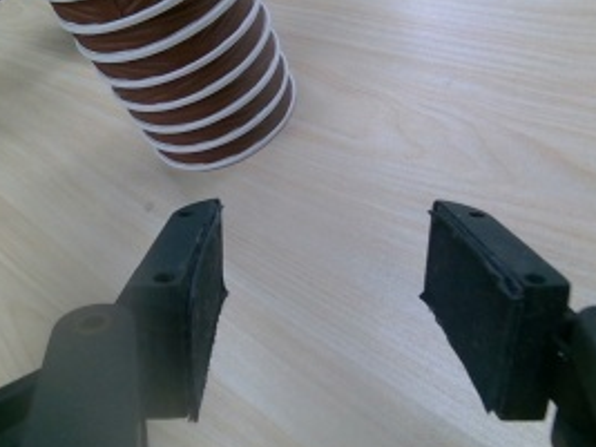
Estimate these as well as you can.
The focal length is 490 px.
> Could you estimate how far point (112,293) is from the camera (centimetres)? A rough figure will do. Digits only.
22
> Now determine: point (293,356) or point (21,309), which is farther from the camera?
point (21,309)
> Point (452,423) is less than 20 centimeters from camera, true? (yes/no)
Yes
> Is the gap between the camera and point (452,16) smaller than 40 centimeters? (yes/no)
Yes
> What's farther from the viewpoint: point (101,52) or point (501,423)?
point (101,52)
